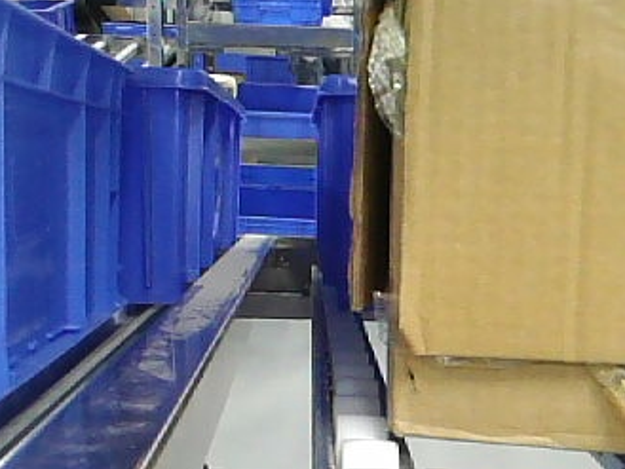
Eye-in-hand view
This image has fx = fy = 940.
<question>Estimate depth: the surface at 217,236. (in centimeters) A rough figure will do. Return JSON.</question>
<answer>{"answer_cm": 85}</answer>
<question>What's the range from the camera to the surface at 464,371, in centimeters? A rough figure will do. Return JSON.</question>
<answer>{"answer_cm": 36}</answer>
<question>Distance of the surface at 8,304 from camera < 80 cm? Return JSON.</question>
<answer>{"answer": true}</answer>
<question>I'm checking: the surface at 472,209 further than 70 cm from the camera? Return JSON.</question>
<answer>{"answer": false}</answer>
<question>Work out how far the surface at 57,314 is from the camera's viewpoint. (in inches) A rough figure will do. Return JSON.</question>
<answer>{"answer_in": 19}</answer>
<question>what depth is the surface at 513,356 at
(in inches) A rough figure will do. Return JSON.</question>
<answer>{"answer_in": 14}</answer>
